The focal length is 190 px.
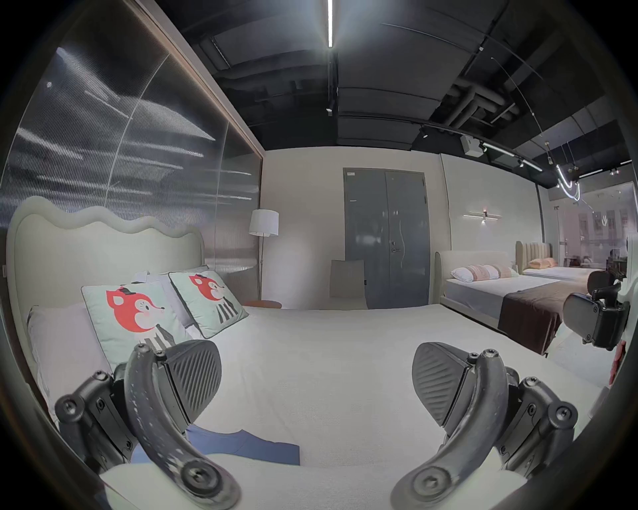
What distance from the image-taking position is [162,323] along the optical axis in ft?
1.709

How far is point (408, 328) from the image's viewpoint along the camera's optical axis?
0.917 metres

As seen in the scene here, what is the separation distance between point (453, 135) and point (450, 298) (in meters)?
3.278

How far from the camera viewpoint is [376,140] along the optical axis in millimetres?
2721

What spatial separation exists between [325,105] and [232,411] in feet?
13.438

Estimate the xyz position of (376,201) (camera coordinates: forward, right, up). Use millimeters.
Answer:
(2907, 927, 869)

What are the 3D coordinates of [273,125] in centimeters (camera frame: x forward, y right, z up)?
(305.0, -88.4, 250.9)

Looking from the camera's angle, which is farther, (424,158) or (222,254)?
(424,158)

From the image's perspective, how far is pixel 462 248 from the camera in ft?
9.074

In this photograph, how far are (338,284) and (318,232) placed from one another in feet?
3.798

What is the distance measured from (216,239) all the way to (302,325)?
1333 millimetres

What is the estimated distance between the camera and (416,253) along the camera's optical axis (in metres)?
2.867

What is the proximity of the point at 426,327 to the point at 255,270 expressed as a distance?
2433mm

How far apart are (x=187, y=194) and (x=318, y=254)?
204.3 centimetres

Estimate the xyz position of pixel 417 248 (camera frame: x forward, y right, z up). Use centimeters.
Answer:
(286.5, 161.4, 10.4)

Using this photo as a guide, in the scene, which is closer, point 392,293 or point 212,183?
point 212,183

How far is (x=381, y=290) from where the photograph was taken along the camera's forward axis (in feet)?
9.552

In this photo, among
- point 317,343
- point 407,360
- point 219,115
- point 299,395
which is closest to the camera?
point 299,395

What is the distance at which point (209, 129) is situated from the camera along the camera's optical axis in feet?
4.770

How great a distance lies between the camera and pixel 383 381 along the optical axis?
50.4 centimetres

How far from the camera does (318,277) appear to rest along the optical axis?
9.597 feet

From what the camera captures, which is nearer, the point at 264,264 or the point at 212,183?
the point at 212,183

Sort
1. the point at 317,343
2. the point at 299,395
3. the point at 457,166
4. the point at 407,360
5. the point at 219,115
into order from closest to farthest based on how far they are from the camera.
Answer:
the point at 299,395, the point at 407,360, the point at 317,343, the point at 219,115, the point at 457,166
